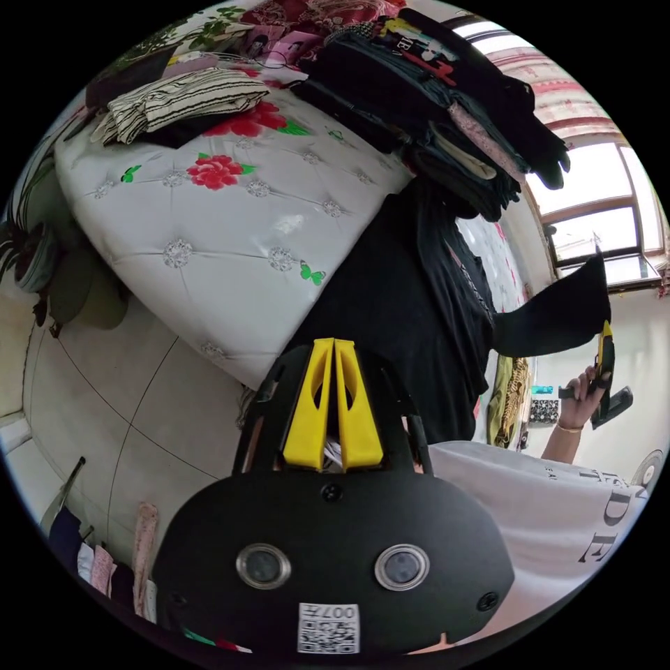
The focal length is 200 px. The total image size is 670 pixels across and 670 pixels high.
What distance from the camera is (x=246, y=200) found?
0.171m

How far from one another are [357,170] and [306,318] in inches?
11.56

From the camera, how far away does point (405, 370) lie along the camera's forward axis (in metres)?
0.251

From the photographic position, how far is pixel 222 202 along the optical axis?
0.513ft

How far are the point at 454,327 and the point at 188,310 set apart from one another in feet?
1.302

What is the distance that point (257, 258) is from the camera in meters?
0.172

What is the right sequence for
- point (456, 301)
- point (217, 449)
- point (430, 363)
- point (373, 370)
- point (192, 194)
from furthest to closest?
point (217, 449)
point (456, 301)
point (430, 363)
point (192, 194)
point (373, 370)

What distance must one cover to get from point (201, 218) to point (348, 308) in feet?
0.603

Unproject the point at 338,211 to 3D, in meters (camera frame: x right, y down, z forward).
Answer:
(0.004, -0.175, 0.236)

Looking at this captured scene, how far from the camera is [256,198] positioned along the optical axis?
178 mm

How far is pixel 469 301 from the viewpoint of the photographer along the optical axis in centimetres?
38.2

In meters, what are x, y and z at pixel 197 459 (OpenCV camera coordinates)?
(-0.596, 0.519, 0.617)

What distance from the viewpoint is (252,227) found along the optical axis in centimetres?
17.3

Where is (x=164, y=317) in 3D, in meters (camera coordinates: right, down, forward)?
(-0.165, -0.021, 0.144)

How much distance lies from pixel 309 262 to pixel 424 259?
21.6 cm

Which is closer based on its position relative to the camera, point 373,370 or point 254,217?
point 373,370

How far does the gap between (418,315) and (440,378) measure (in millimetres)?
117

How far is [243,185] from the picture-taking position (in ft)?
0.556

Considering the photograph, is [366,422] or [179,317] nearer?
[366,422]

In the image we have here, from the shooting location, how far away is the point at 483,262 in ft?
1.788

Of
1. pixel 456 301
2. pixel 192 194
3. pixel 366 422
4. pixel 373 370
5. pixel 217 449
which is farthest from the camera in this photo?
pixel 217 449

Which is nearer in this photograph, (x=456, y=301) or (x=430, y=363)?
(x=430, y=363)

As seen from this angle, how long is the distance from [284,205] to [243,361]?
7.16 inches
